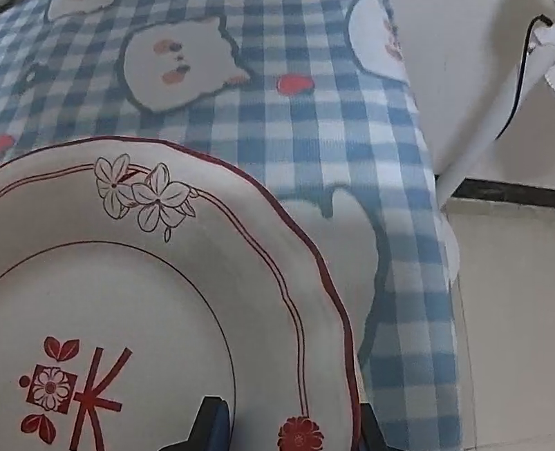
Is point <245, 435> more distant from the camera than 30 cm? No.
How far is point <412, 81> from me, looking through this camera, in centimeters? ~72.1 cm.
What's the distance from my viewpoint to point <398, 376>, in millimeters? ~171 mm.
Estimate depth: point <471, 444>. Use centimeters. ~79.1 cm.
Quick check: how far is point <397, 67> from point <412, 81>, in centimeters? ~51.1 cm.
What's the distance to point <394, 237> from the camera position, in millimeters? ~203 mm.
